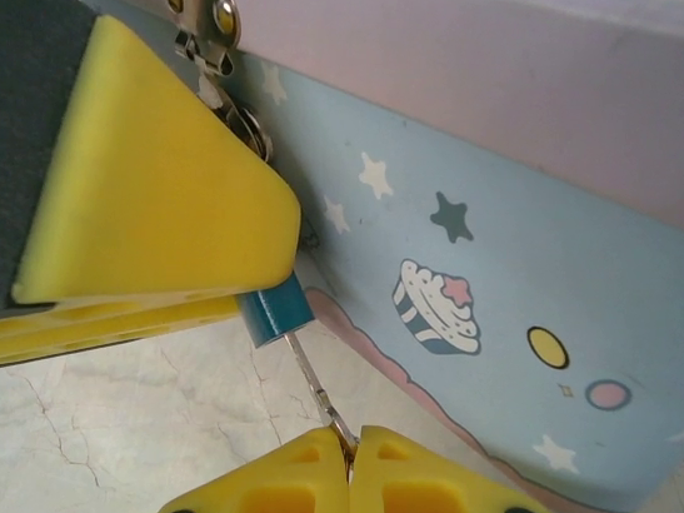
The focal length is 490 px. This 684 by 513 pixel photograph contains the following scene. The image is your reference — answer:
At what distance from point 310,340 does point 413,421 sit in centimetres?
4.8

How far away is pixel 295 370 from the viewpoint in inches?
6.86

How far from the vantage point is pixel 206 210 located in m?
0.066

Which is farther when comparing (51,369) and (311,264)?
(51,369)

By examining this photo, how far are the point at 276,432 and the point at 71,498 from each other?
89mm

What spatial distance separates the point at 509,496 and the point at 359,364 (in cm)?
10.3

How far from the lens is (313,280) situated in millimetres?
108

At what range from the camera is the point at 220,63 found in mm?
83

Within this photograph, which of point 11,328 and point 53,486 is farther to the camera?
point 53,486

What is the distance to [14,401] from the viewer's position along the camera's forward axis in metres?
0.221

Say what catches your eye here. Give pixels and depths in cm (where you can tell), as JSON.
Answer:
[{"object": "tin", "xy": [509, 283]}, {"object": "teal padlock", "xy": [274, 315], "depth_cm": 8.2}, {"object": "inserted key", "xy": [319, 396]}]

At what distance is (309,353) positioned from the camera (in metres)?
0.176

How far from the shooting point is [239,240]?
2.78 inches

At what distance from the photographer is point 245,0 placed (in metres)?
0.067

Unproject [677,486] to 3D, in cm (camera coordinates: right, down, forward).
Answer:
(8.3, 5.7, 11.9)

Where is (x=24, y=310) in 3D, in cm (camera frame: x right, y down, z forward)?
(-3.4, 0.6, 5.2)

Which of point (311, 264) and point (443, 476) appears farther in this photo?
point (311, 264)
